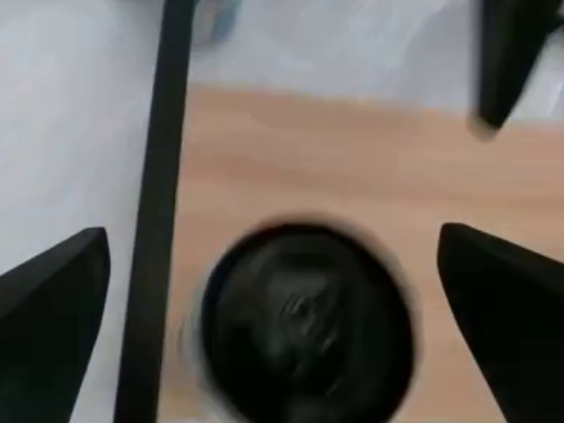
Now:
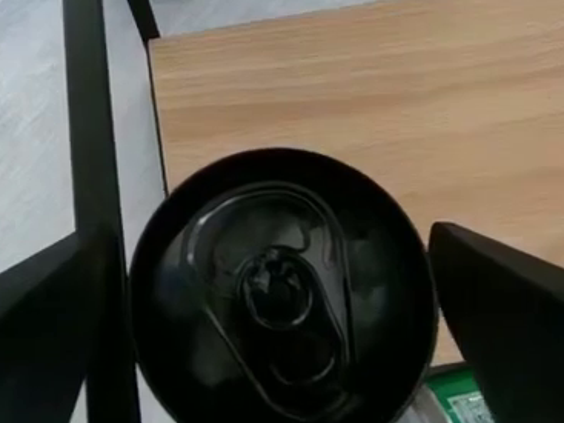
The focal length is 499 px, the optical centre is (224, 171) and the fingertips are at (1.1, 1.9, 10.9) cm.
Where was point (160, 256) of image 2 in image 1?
[230, 272]
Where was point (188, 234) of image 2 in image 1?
[252, 262]
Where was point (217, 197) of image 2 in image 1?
[276, 242]
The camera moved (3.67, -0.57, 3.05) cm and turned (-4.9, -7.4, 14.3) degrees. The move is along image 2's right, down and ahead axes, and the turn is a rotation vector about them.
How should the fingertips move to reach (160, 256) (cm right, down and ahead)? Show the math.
Same point in image 1: (230, 272)
Lens distortion: small
Corrected for the turn = (230, 272) rotated by (4.9, 7.4, -14.3) degrees = (313, 217)
Parallax in x = 313 − 160 = 153 px
Pixels from centre = 313 − 224 = 89 px
Depth = (focal length × move right − pixels from centre × move ahead) ÷ parallax = (499 × 3.67 − 89 × 3.05) ÷ 153 = (1831.33 − 271.45) ÷ 153 = 1559.88 ÷ 153 = 10.2 cm
Right of the camera = (x − centre x) × depth ÷ focal length = (160 − 224) × 10.2 ÷ 499 = -1.3 cm
Down from the camera = (y − centre y) × depth ÷ focal length = (256 − 171) × 10.2 ÷ 499 = 1.7 cm
From the fingertips = (right, down, depth) − fingertips = (-1.3, 1.7, 10.2) − (1.1, 1.9, 10.9) = (-2.4, -0.2, -0.7) cm
Between the fingers? maybe
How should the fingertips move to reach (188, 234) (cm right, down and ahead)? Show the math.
Same point in image 1: (252, 262)
Lens distortion: small
Corrected for the turn = (252, 262) rotated by (4.9, 7.4, -14.3) degrees = (333, 202)
Parallax in x = 333 − 188 = 145 px
Pixels from centre = 333 − 224 = 109 px
Depth = (focal length × move right − pixels from centre × move ahead) ÷ parallax = (499 × 3.67 − 109 × 3.05) ÷ 145 = (1831.33 − 332.45) ÷ 145 = 1498.88 ÷ 145 = 10.3 cm
Right of the camera = (x − centre x) × depth ÷ focal length = (188 − 224) × 10.3 ÷ 499 = -0.7 cm
Down from the camera = (y − centre y) × depth ÷ focal length = (234 − 171) × 10.3 ÷ 499 = 1.3 cm
From the fingertips = (right, down, depth) − fingertips = (-0.7, 1.3, 10.3) − (1.1, 1.9, 10.9) = (-1.8, -0.6, -0.6) cm
Between the fingers? yes
